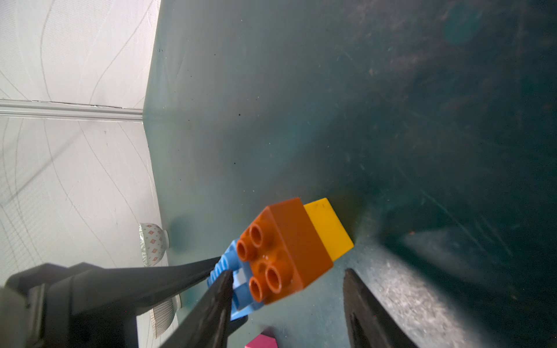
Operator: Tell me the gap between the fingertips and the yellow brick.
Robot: 1.5 inches
